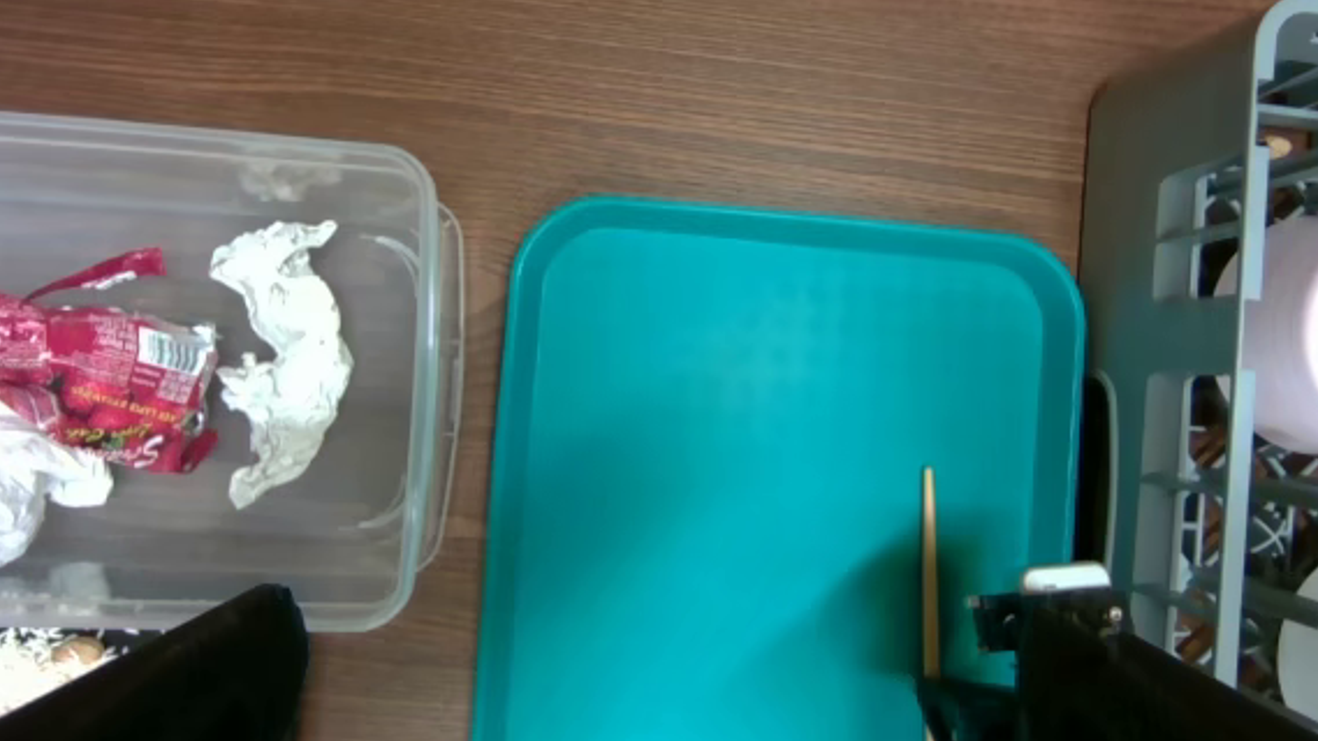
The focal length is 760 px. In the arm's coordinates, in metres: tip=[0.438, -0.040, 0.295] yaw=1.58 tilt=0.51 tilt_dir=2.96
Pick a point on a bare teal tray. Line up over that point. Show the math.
Bare teal tray: at (763, 357)
Spot straight below the gripper: (603, 451)
Gap right in the picture ~ 0.083 m
Gap up in the picture ~ 0.049 m
Picture right, in the arm's axes = (cos(yaw), sin(yaw)) = (cos(1.58), sin(1.58)) = (-0.009, 1.000)
Picture up, in the arm's axes = (-sin(yaw), cos(yaw)) = (-1.000, -0.009)
Move = gap right * picture right + gap up * picture up = 0.083 * (-0.009, 1.000) + 0.049 * (-1.000, -0.009) = (-0.050, 0.083) m
Target = tip + move = (0.438, -0.040) + (-0.050, 0.083) = (0.388, 0.043) m
Length of the move = sqrt((-0.050)**2 + 0.083**2) = 0.097 m
Lined up already (within 0.02 m)? 0.097 >= 0.02, so no
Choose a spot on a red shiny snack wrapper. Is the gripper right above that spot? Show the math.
Red shiny snack wrapper: at (98, 371)
Spot straight below the gripper: (603, 451)
Gap right in the picture ~ -0.237 m
Gap up in the picture ~ 0.039 m
Picture right, in the arm's axes = (cos(yaw), sin(yaw)) = (cos(1.58), sin(1.58)) = (-0.009, 1.000)
Picture up, in the arm's axes = (-sin(yaw), cos(yaw)) = (-1.000, -0.009)
Move = gap right * picture right + gap up * picture up = -0.237 * (-0.009, 1.000) + 0.039 * (-1.000, -0.009) = (-0.037, -0.237) m
Target = tip + move = (0.438, -0.040) + (-0.037, -0.237) = (0.401, -0.277) m
Length of the move = sqrt((-0.037)**2 + (-0.237)**2) = 0.240 m
Lined up (within 0.02 m)? 0.240 >= 0.02, so no
